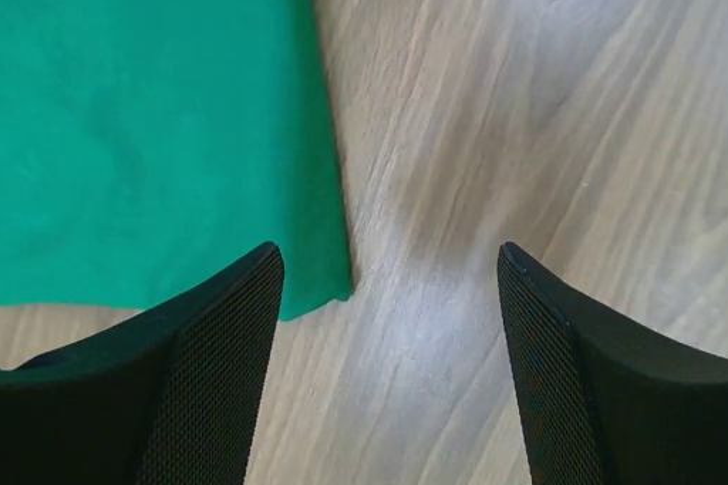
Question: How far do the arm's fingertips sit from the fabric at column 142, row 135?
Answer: Roughly 0.14 meters.

